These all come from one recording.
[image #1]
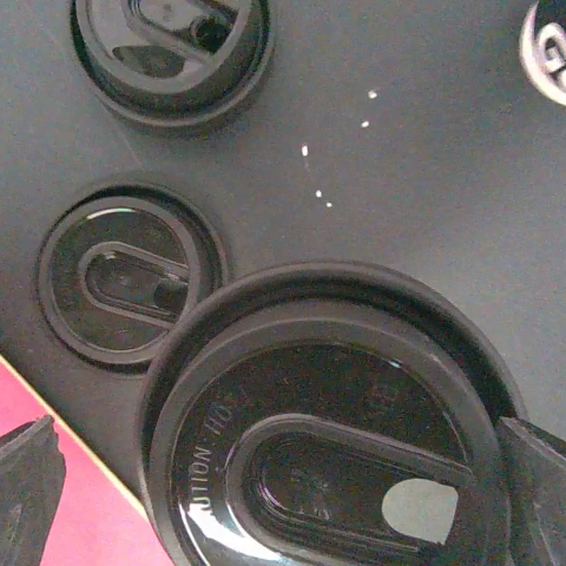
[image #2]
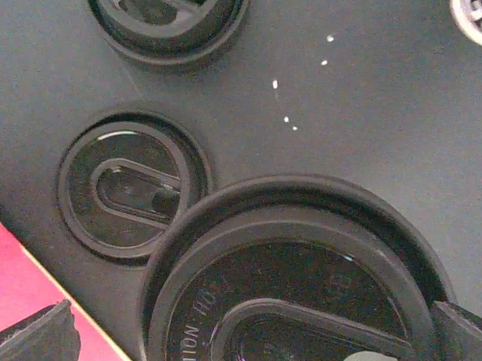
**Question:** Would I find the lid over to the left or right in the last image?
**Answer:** left

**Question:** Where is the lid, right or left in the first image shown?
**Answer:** left

